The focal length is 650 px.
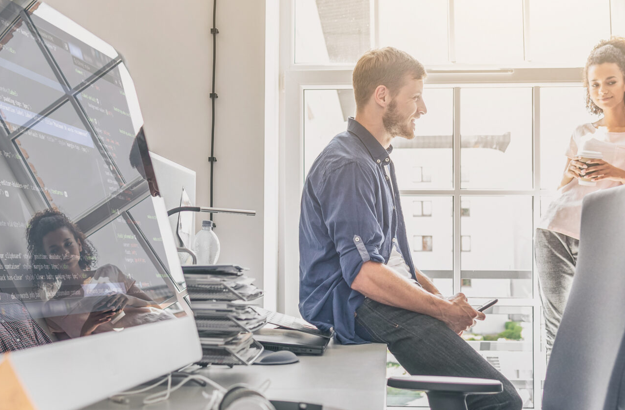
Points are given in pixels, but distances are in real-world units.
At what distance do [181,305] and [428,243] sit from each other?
6.77ft

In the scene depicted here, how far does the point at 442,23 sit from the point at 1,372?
8.97 ft

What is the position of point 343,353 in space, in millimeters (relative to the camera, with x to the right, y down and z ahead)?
(76, 352, 1536)

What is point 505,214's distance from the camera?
2.83m

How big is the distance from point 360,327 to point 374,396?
2.82 ft

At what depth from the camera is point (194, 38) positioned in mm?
2824

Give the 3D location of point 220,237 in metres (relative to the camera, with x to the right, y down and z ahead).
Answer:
(-0.37, 0.13, 2.71)

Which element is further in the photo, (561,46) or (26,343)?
(561,46)

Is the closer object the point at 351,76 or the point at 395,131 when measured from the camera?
the point at 395,131

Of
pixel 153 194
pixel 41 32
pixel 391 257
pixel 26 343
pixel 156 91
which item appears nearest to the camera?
pixel 26 343

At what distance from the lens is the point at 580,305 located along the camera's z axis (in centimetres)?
118

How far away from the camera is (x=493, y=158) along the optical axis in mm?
2852

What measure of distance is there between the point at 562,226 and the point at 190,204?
1490 millimetres

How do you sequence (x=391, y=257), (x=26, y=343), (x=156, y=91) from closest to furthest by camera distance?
(x=26, y=343) → (x=391, y=257) → (x=156, y=91)

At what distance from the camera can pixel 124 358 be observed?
2.36ft

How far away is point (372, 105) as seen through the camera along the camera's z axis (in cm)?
216

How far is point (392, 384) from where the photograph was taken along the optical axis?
1.32 metres

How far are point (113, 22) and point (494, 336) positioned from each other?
7.12 ft

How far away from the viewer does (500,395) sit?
68.8 inches

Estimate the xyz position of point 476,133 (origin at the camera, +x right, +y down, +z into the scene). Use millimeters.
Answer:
(737, -321, 2866)

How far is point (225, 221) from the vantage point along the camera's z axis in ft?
8.92

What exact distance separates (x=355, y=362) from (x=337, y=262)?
56cm
